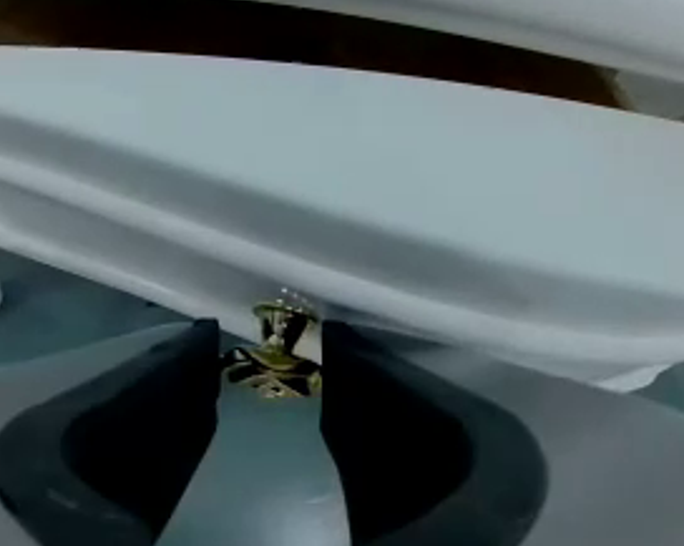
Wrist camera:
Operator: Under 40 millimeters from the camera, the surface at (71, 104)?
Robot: No.
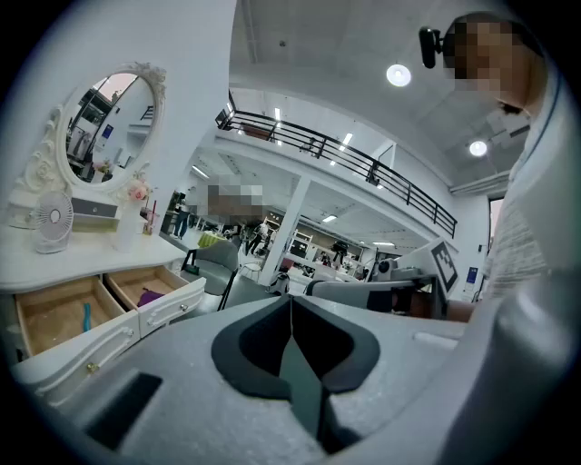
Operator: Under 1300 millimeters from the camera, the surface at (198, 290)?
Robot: Yes.
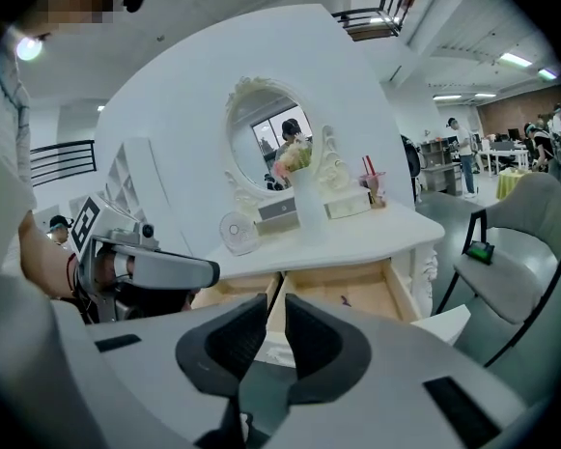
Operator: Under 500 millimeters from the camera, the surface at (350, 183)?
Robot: No.
